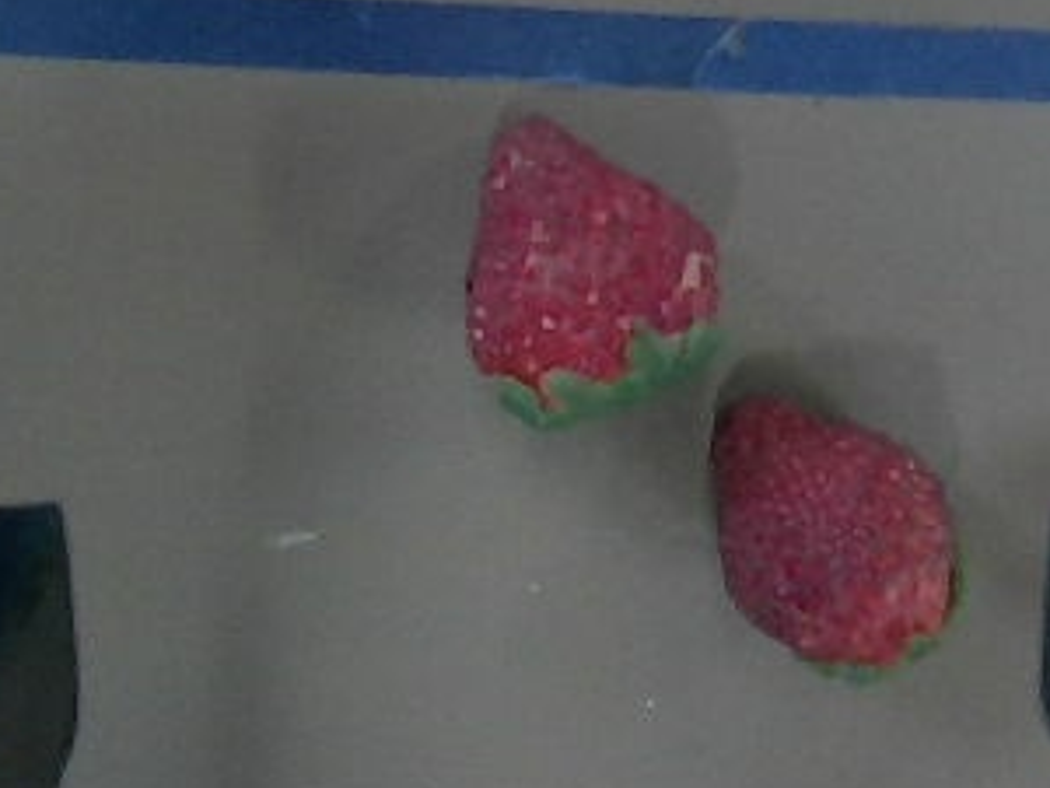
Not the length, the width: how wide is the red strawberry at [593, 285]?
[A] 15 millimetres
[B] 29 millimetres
[B]
